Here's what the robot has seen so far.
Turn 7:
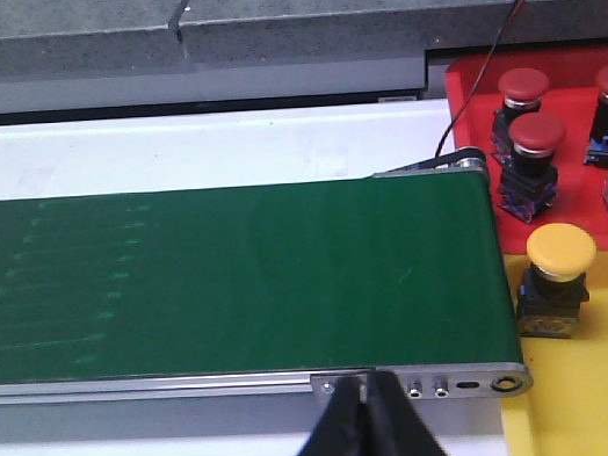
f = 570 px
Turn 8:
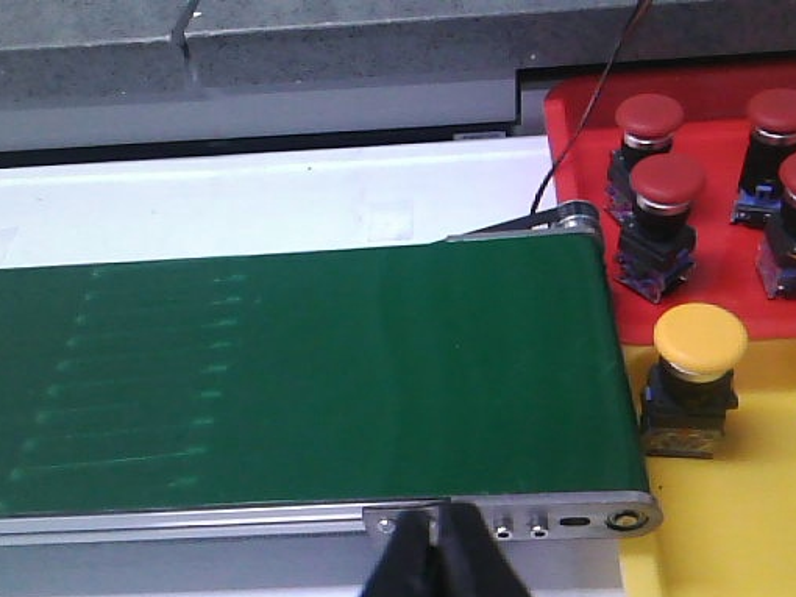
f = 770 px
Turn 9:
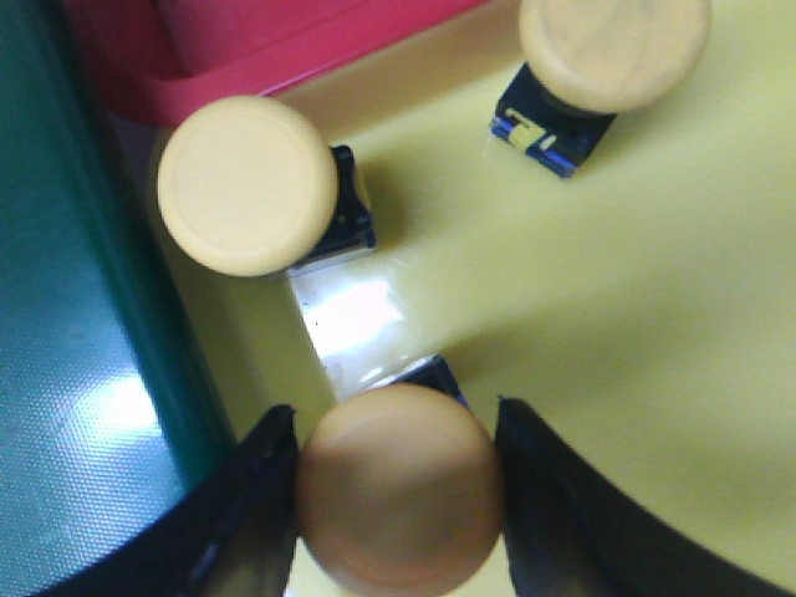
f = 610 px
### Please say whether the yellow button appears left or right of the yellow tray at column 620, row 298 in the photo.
left

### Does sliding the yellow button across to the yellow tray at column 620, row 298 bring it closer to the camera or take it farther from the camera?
farther

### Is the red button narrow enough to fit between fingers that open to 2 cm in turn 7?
no

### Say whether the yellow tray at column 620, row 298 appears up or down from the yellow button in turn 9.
down

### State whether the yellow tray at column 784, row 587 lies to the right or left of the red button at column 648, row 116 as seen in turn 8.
right

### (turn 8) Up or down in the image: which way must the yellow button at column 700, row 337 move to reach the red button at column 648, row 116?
up

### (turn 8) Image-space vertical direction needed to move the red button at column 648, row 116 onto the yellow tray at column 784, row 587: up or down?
down

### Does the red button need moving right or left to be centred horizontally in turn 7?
left

